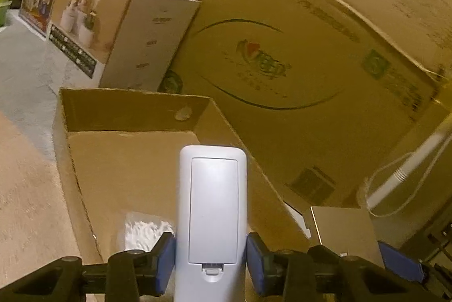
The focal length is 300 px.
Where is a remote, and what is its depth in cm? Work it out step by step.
Location: (212, 217)
Endpoints: (176, 232), (247, 234)
Apparent span = sqrt((247 - 176)^2 + (234 - 232)^2) = 71 px
Real span ≈ 3.5 cm
Depth = focal length * real span / apparent span = 300 * 3.5 / 71 = 14.8 cm
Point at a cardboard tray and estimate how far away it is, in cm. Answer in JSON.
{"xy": [135, 108], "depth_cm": 36.0}
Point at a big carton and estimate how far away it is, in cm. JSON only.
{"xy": [295, 72], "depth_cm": 35.0}
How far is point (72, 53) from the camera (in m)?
0.320
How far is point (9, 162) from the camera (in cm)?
26.7
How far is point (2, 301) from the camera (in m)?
0.057
